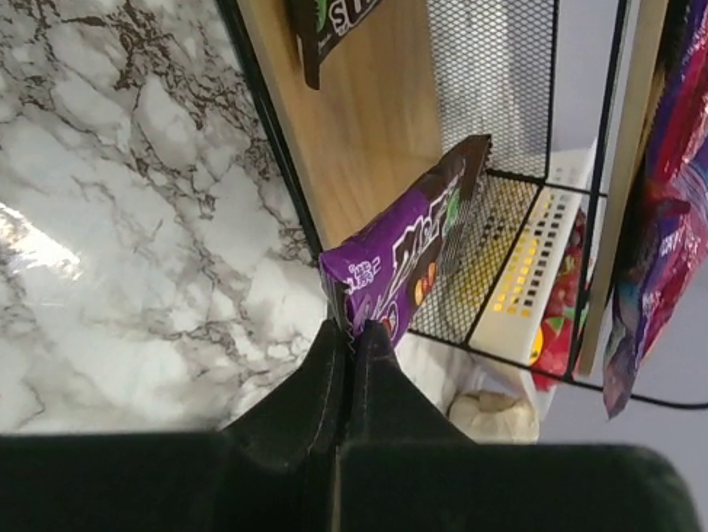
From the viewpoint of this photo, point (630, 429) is 31.6 inches away.
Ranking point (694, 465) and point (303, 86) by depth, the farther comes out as point (694, 465).
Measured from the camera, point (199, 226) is 10.3 inches away.
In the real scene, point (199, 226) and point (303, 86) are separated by 3.2 inches, point to point.
